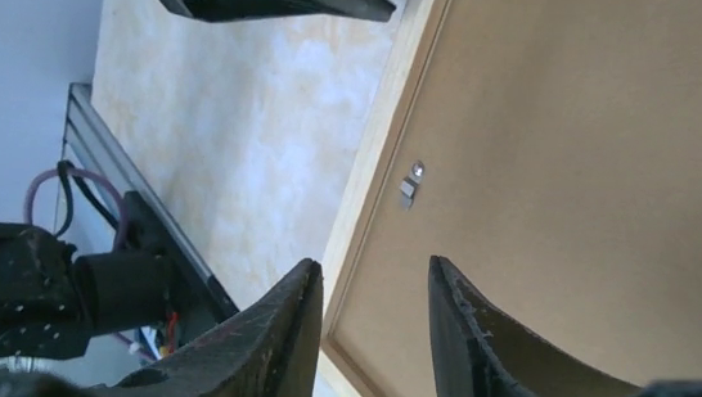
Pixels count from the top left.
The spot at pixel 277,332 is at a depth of 9.5 cm.
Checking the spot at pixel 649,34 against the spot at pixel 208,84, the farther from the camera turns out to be the spot at pixel 208,84.
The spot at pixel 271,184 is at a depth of 35.0 cm.
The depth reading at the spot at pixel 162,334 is 46.0 cm.
